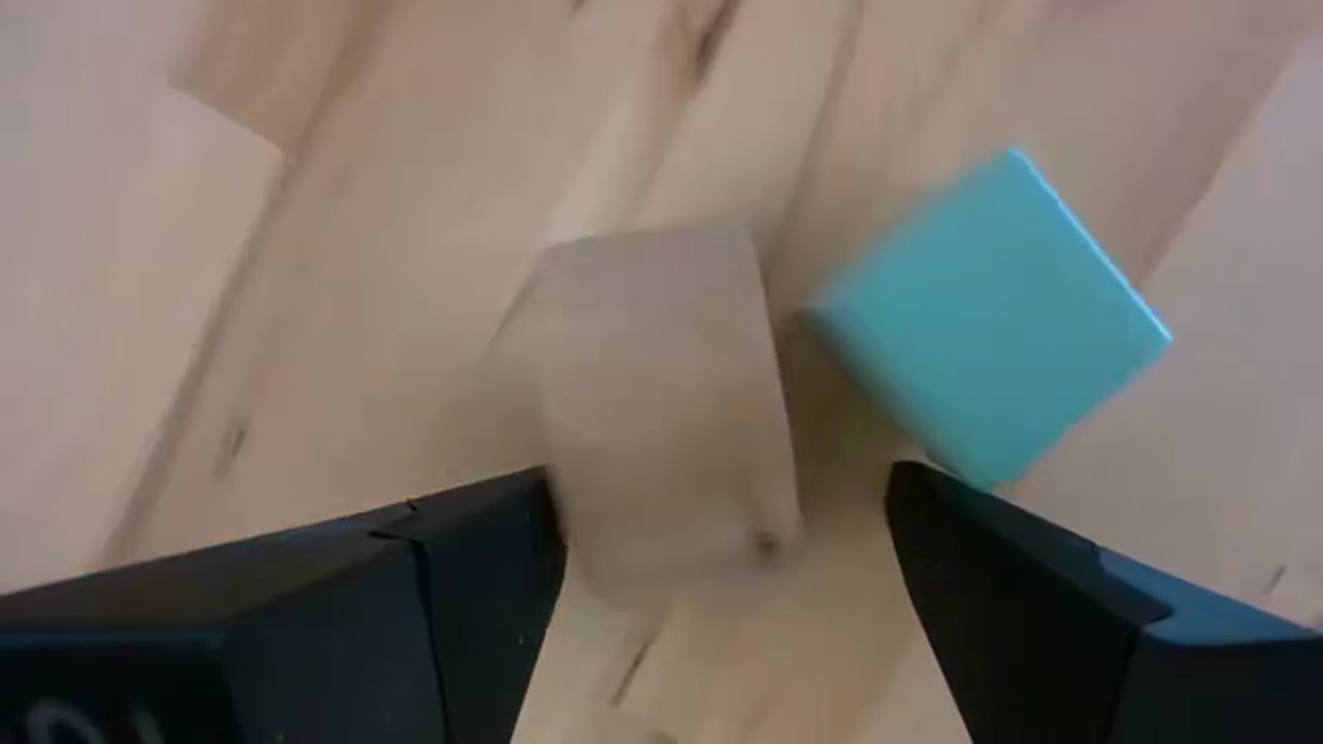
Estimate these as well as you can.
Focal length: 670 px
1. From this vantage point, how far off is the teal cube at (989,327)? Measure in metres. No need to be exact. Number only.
0.08
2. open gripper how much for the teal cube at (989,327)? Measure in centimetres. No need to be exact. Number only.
3
